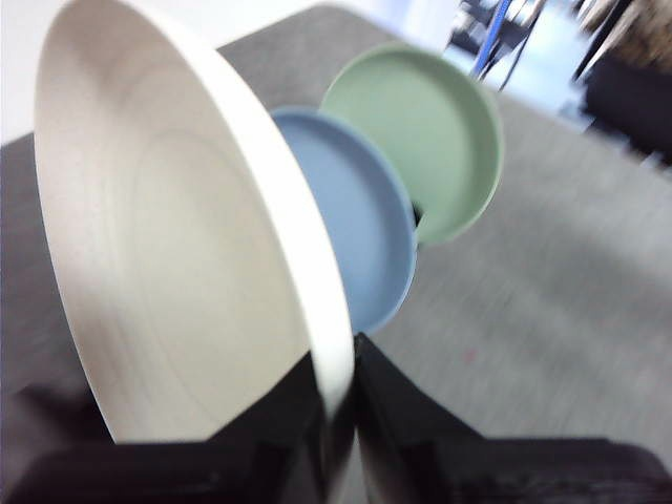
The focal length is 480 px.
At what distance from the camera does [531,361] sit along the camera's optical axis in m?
0.477

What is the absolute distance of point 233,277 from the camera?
0.159 m

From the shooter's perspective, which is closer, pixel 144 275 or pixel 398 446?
pixel 398 446

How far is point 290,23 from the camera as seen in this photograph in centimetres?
80.5

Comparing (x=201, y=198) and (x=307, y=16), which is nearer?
(x=201, y=198)

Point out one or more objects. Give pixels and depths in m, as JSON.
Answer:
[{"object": "cream plate", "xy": [180, 253], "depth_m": 0.181}]

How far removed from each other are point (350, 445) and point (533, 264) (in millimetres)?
496

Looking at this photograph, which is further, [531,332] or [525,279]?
[525,279]

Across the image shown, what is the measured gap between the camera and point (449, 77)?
1.423 ft

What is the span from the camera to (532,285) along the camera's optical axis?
53.7 cm

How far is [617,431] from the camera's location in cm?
44.4

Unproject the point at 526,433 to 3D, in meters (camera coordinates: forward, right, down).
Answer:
(0.431, 0.164, 0.162)

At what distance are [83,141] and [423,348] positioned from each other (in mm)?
358

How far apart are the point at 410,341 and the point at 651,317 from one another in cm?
28.4

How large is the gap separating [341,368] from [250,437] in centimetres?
2.7

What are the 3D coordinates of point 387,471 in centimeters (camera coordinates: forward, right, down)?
(7.9, 0.7, 3.6)

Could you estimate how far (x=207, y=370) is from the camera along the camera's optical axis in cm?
18.8

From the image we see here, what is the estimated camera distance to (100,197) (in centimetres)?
21.1
